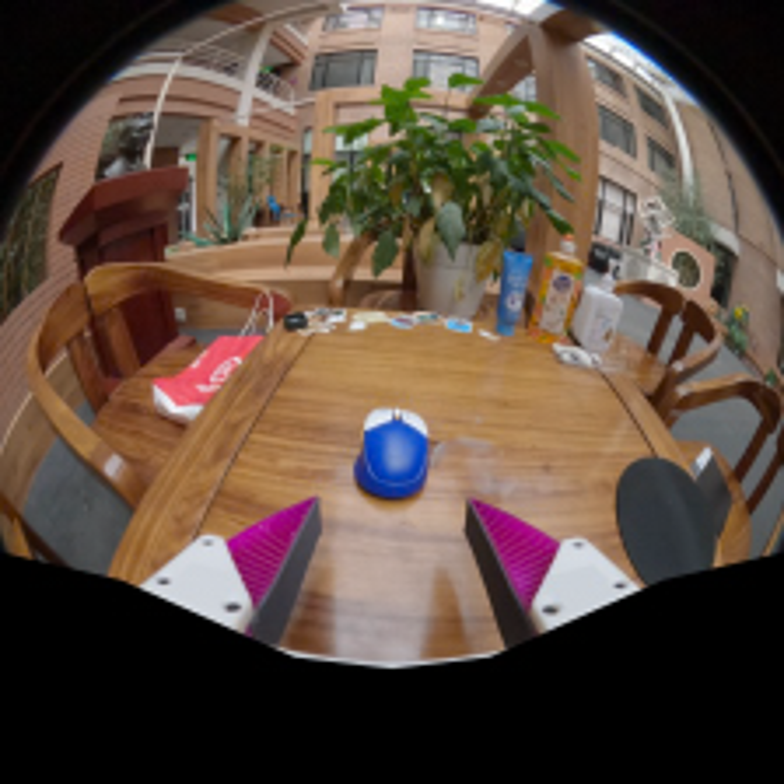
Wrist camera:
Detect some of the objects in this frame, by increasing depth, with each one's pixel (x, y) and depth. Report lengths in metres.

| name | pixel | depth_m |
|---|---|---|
| blue computer mouse | [390, 460] | 0.247 |
| blue tube | [516, 267] | 0.482 |
| white bottle | [596, 320] | 0.498 |
| small black object | [295, 320] | 0.501 |
| red and white bag | [180, 397] | 0.510 |
| green potted plant | [449, 194] | 0.766 |

